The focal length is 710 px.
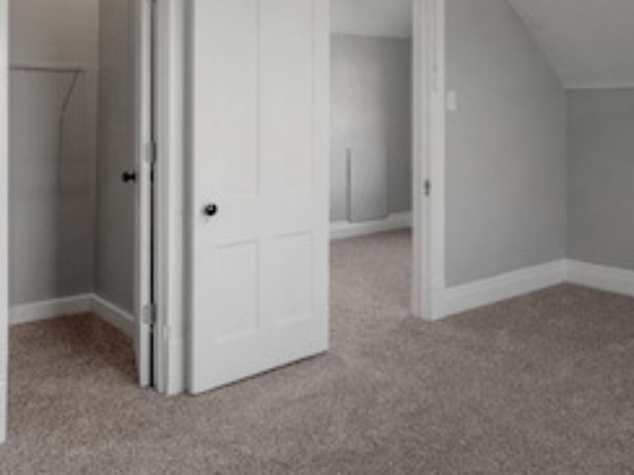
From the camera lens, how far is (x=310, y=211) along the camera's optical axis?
12.1ft

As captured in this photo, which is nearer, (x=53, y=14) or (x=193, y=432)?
(x=193, y=432)

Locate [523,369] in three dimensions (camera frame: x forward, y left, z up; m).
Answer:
(3.50, -1.05, -0.66)

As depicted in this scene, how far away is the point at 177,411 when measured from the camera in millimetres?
3289

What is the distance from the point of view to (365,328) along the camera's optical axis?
4.32 m

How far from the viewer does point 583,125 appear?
4.96 meters

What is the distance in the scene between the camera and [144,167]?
3.48 meters

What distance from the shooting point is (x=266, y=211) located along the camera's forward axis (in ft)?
11.6

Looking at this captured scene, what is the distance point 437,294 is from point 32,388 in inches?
85.8

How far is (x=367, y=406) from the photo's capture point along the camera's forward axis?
3204mm

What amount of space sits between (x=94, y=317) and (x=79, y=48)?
5.58 feet

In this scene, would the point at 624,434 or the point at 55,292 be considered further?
the point at 55,292

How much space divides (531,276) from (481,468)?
2.61 metres

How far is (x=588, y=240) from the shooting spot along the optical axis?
5.01 m

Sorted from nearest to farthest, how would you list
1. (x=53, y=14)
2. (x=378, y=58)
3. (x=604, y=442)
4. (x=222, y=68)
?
1. (x=604, y=442)
2. (x=222, y=68)
3. (x=53, y=14)
4. (x=378, y=58)

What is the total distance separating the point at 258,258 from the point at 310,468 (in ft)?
3.82

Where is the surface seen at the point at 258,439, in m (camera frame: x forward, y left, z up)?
(2.95, 0.19, -0.77)

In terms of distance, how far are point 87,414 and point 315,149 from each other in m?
1.55

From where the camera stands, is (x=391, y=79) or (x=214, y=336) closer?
(x=214, y=336)

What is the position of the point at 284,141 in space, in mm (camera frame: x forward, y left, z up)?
(3563, 137, 487)

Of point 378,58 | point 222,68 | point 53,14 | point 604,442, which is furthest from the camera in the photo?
point 378,58

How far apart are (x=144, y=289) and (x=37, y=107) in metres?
1.82

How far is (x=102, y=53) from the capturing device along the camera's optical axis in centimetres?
454
